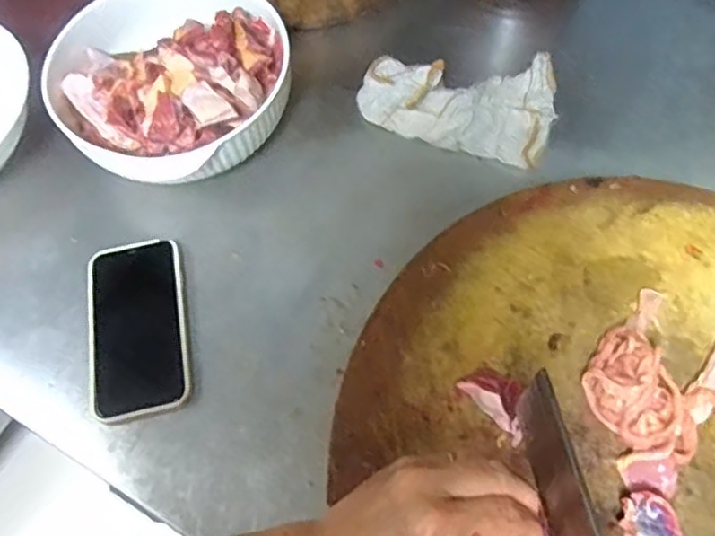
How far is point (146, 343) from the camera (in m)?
0.564
